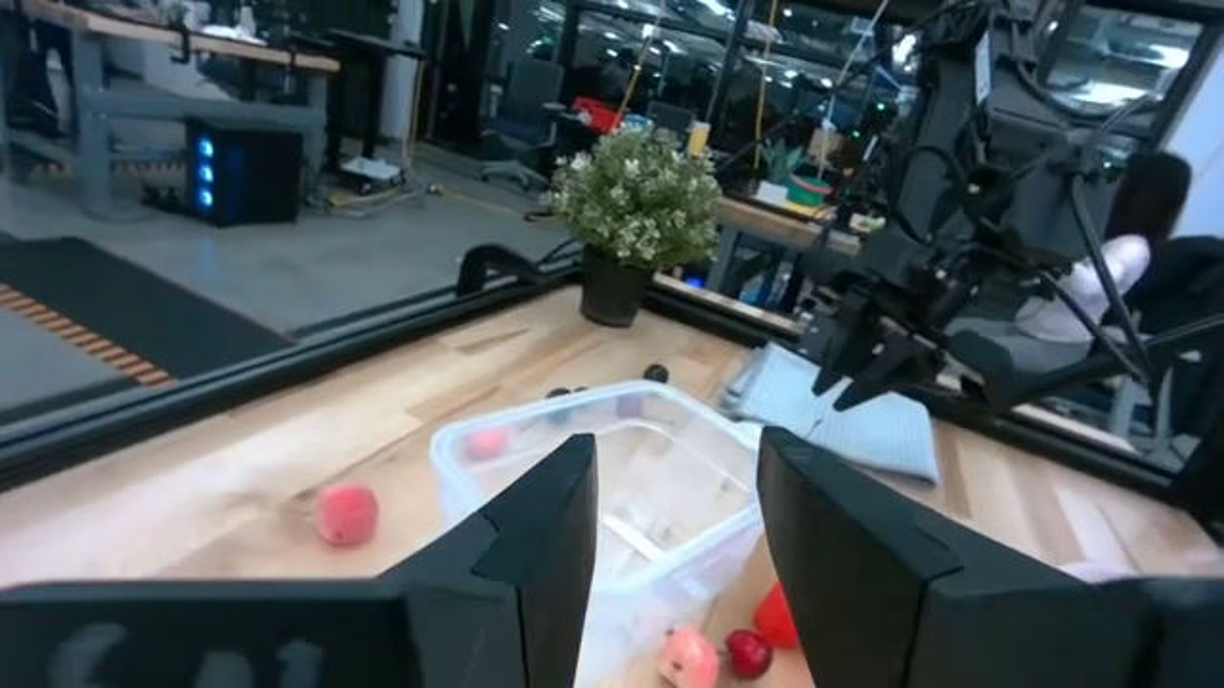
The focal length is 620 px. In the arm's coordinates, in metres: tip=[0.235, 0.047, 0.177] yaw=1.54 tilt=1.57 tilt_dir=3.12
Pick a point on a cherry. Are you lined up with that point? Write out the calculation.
Cherry: pixel (750, 652)
Where the gripper would land if it went straight down: below the image
Error right in the image: about 0.100 m
Error up in the image: about 0.134 m
Image right, in the arm's axes = (cos(yaw), sin(yaw)) = (cos(1.54), sin(1.54)) = (0.031, 1.000)
Image up, in the arm's axes = (-sin(yaw), cos(yaw)) = (-1.000, 0.031)
Move = error right * image right + error up * image up = 0.100 * (0.031, 1.000) + 0.134 * (-1.000, 0.031) = (-0.131, 0.104) m
Target = tip + move = (0.235, 0.047) + (-0.131, 0.104) = (0.104, 0.151) m
Distance to move = sqrt((-0.131)^2 + 0.104^2) = 0.167 m
Lined up (within 0.02 m)? 0.167 >= 0.02, so no
